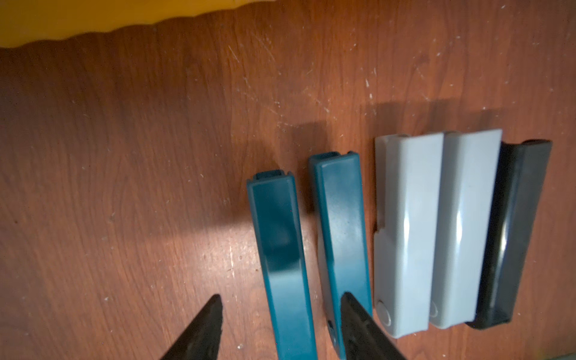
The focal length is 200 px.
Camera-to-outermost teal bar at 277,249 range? 0.118 meters.
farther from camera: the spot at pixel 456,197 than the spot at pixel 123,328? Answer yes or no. No.
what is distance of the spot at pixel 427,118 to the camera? 0.151 meters.
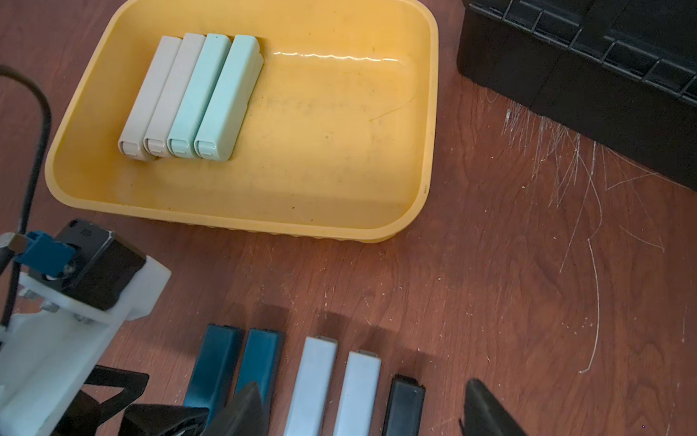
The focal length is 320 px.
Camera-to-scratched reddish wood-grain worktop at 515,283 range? 0.291 meters.
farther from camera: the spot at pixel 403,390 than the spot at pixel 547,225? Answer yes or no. No.
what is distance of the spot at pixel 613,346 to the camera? 0.264 meters.
